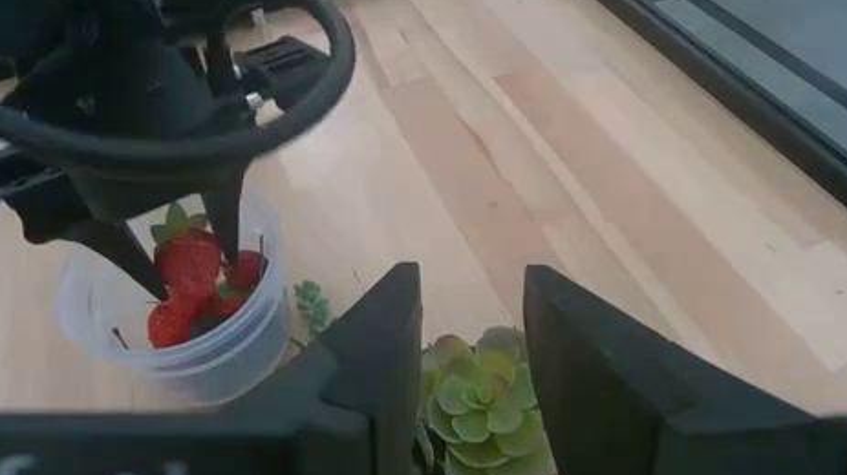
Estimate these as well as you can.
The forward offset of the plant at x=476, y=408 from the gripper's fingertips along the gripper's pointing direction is 3.7 in.
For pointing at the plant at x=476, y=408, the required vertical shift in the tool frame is down.
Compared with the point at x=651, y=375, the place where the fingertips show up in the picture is higher.
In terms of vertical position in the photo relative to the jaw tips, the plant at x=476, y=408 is further down.
